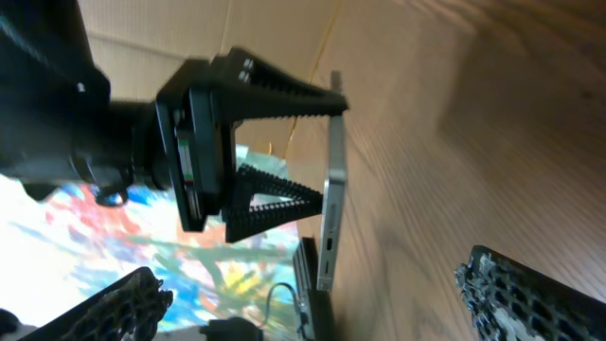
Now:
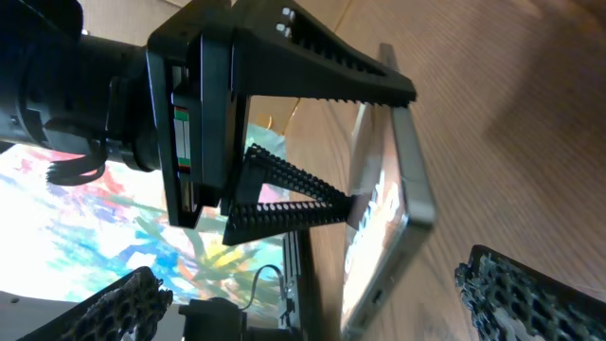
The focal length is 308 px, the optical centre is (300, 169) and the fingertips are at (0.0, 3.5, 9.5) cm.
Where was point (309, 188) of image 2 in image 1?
[290, 192]
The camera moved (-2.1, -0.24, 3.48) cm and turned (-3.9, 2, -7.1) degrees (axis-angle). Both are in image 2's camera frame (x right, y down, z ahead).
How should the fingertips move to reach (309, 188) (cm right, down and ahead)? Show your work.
Match in image 1: (290, 192)
Lens distortion: small
Without the rotation = (290, 192) rotated by (3.9, -2, 7.1) degrees = (278, 169)
Parallax in x = 278 − 309 = -31 px
Pixels from centre = 278 − 300 = -22 px
Depth = (focal length × move right − pixels from centre × move ahead) / parallax = (308 × (-2.1) − (-22) × 3.48) / (-31) = (-646.8 − (-76.56)) / (-31) = -570.24 / (-31) = 18.4 cm
Right of the camera = (x − centre x) × depth / focal length = (309 − 300) × 18.4 / 308 = 0.5 cm
Down from the camera = (y − centre y) × depth / focal length = (188 − 169) × 18.4 / 308 = 1.1 cm
From the fingertips = (right, down, depth) − fingertips = (0.5, 1.1, 18.4) − (0.0, 3.5, 9.5) = (0.5, -2.4, 8.9) cm
Would the fingertips close on that exact spot? no
